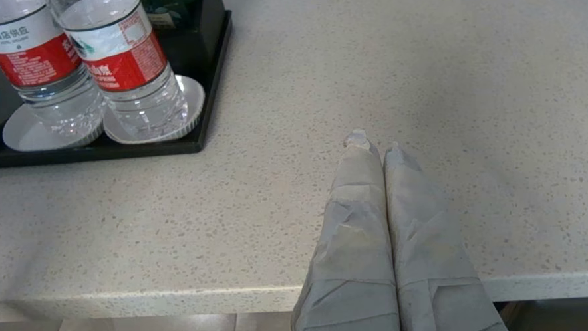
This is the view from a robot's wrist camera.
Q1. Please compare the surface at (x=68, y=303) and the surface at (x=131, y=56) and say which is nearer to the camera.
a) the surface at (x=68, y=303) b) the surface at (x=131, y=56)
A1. a)

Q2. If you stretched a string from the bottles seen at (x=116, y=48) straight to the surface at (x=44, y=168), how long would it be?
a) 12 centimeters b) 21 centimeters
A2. a)

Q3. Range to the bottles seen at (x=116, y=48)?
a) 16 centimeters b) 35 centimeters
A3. b)

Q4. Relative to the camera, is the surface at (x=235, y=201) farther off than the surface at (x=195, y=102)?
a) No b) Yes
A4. a)

